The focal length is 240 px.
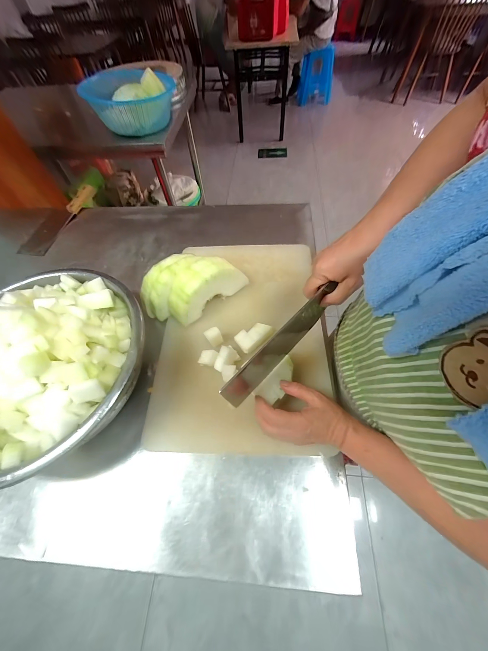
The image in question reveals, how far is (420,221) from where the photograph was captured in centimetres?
19.7

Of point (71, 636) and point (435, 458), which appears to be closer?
point (435, 458)

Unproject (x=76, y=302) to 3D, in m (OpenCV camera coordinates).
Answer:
(-0.268, -0.036, 0.383)

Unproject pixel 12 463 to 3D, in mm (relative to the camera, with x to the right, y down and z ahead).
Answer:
(-300, 178, 311)

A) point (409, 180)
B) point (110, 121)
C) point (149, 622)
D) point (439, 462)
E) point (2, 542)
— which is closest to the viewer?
point (439, 462)

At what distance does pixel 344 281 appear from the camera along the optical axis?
12.17 inches

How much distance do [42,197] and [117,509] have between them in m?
1.29

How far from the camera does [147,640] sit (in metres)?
0.79

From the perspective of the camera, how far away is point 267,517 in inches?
13.35

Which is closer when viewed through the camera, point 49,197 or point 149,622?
point 149,622

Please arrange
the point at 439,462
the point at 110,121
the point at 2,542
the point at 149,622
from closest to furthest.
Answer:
the point at 439,462
the point at 2,542
the point at 149,622
the point at 110,121

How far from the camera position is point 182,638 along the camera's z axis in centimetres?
80.4

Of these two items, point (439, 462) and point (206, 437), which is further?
point (206, 437)

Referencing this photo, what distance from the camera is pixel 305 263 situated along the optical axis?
0.55 meters

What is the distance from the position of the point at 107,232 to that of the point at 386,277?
2.415 ft

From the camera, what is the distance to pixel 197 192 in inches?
60.49

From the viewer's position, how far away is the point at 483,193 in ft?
0.51

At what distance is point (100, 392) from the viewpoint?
1.088 feet

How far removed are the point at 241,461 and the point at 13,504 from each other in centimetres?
36.6

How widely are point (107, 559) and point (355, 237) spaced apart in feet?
1.79

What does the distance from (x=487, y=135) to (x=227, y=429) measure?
0.47 metres

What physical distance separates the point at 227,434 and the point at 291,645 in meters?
1.00

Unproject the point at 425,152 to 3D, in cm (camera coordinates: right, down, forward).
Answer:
(22.0, -21.0, 29.1)
